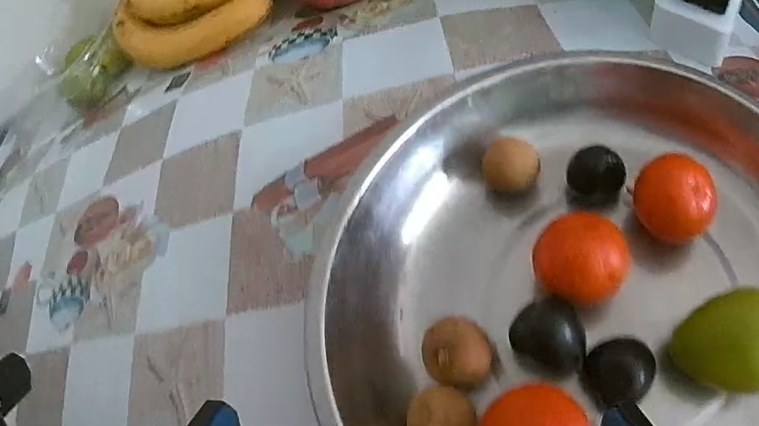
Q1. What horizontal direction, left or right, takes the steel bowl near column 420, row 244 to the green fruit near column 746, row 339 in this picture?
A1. Right.

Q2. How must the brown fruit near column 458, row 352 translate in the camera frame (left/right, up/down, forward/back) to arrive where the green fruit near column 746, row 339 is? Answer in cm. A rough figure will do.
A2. Right 10 centimeters; up 1 centimeter; back 3 centimeters.

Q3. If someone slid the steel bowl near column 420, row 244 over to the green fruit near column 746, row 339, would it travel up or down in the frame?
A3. Down.

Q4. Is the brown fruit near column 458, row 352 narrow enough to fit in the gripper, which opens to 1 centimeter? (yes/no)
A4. No.

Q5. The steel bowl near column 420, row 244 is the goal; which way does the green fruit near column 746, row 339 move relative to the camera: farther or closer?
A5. Farther.

